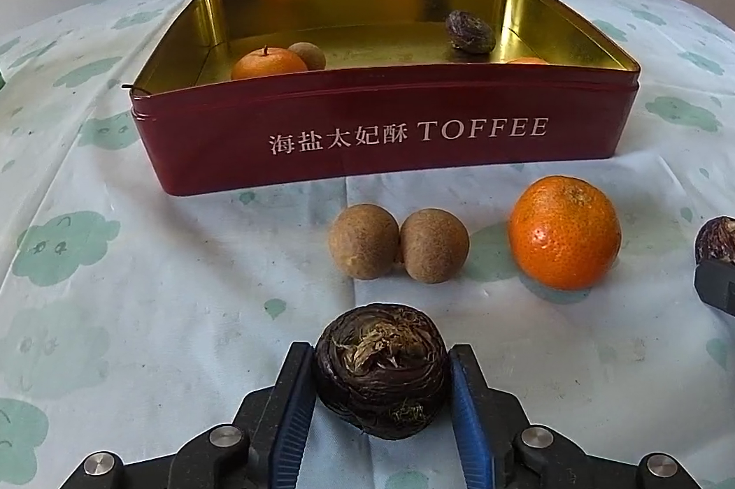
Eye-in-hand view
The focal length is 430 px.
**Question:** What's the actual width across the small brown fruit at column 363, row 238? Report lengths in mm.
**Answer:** 24 mm

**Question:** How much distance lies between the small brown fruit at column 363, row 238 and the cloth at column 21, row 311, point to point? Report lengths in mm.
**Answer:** 153 mm

